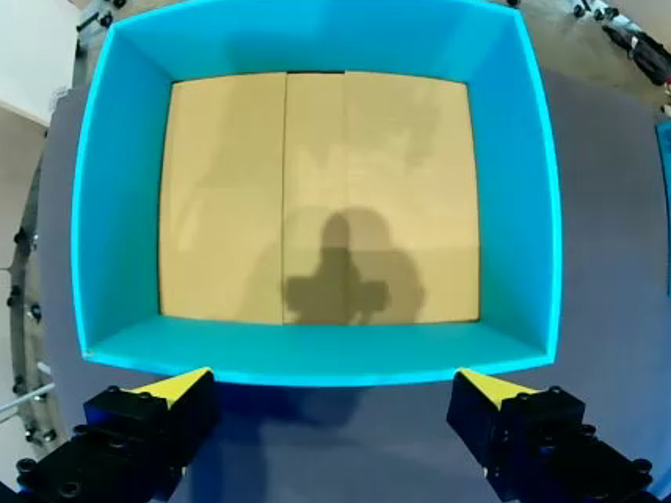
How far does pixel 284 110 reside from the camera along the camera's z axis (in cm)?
33.7

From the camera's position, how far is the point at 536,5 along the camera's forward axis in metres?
1.15

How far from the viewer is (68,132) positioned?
1.118 ft

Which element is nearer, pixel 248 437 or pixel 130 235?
pixel 130 235

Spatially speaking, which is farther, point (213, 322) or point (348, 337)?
point (213, 322)

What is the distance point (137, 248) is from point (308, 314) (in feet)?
0.63

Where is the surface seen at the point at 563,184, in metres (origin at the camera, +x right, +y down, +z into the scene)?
(0.291, -0.085, 0.345)

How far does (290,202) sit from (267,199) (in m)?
0.03

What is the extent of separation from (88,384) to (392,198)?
0.47 m

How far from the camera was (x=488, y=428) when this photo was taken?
74 mm

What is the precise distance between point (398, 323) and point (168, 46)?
376 mm

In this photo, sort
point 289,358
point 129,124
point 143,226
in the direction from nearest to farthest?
1. point 289,358
2. point 129,124
3. point 143,226

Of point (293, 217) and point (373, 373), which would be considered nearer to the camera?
point (373, 373)

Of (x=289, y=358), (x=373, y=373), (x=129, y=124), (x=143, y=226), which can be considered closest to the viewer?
(x=373, y=373)

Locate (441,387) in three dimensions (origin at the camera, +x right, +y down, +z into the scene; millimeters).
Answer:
(121, 156, 344)

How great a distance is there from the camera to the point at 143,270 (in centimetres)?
30.7

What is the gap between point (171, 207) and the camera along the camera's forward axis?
336mm

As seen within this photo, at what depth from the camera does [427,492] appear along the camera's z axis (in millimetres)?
345

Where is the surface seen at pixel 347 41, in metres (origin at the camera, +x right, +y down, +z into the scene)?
(0.012, -0.206, 0.280)

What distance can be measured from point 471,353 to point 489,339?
44 mm

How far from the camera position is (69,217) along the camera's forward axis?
34.2cm

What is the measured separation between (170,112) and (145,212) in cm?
12.7

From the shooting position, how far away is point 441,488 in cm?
34.5
